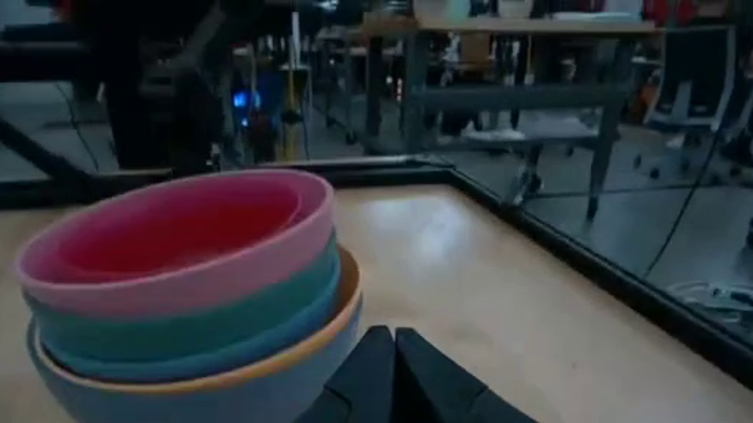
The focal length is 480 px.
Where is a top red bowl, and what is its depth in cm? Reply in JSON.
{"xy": [183, 243], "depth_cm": 30.9}
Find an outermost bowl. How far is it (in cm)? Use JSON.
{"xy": [233, 407], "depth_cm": 20.5}
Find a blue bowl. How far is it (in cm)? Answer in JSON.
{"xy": [190, 367], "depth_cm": 19.6}
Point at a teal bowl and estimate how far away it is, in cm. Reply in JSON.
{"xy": [92, 338], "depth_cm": 19.6}
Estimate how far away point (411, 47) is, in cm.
207.6
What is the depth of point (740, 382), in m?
0.29
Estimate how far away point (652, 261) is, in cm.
225.5
